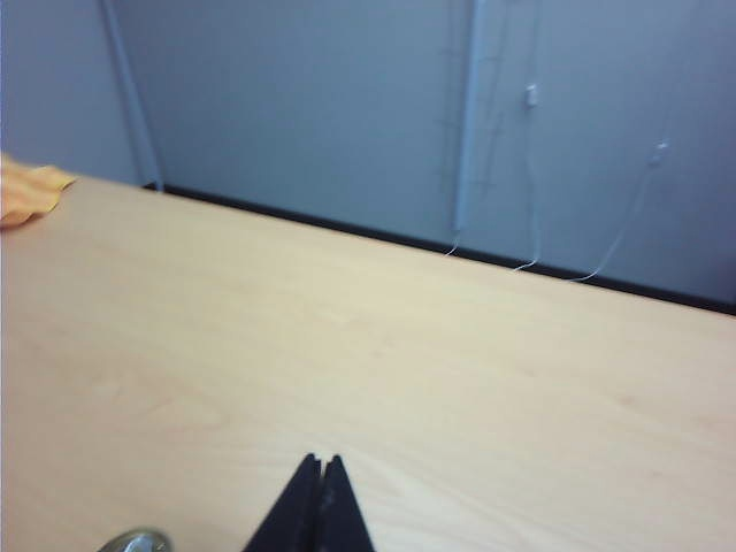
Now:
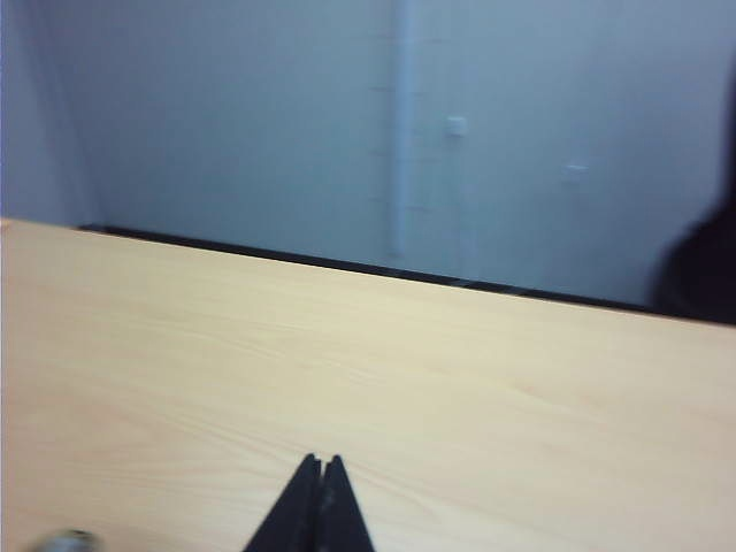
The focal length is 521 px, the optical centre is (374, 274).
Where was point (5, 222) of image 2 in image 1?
[71, 178]
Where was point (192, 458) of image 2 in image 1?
[258, 443]
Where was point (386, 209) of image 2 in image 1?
[448, 182]
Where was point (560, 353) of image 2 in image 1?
[661, 358]
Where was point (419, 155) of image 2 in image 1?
[487, 126]
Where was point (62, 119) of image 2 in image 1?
[129, 77]
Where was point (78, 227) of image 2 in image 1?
[144, 186]
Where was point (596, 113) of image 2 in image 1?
[688, 86]
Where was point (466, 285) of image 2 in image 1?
[526, 265]
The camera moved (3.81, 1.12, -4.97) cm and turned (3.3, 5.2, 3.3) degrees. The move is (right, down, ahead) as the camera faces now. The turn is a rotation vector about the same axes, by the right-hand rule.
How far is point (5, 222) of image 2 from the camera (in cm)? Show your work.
Same point in image 1: (71, 178)
Lens distortion: small
Without the rotation = (71, 178) rotated by (-3.3, -5.2, -3.3) degrees = (2, 224)
Parallax in x = 2 − 5 = -3 px, too small to triangulate
Estimated depth ≈ 102.7 cm
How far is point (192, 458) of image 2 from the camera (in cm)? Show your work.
Same point in image 1: (258, 443)
Lens distortion: small
Without the rotation = (258, 443) rotated by (-3.3, -5.2, -3.3) degrees = (216, 490)
Parallax in y = 490 − 458 = 32 px
Pixels from centre = 490 − 274 = 216 px
Depth = (focal length × move down − pixels from centre × move ahead) / parallax = (521 × 1.12 − 216 × (-4.97)) / 32 = (583.52 − (-1073.52)) / 32 = 1657.04 / 32 = 51.8 cm
